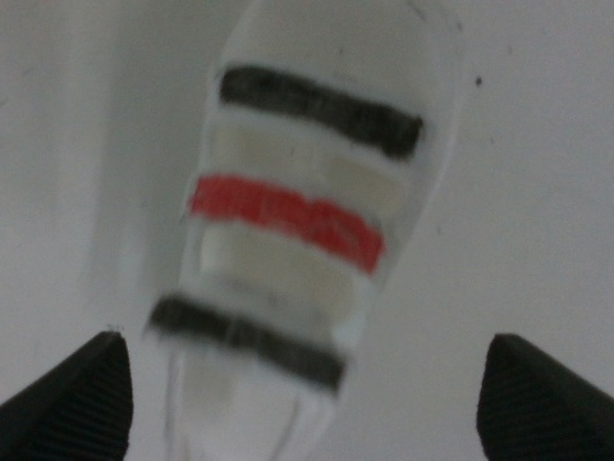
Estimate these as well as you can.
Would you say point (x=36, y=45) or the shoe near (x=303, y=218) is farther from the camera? point (x=36, y=45)
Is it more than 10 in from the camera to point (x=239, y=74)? No.
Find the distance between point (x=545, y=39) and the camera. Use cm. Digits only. 13.1
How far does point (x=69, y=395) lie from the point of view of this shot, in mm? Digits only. 88
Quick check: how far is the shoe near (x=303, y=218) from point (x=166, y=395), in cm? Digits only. 9.4
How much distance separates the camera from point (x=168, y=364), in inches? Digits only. 6.8
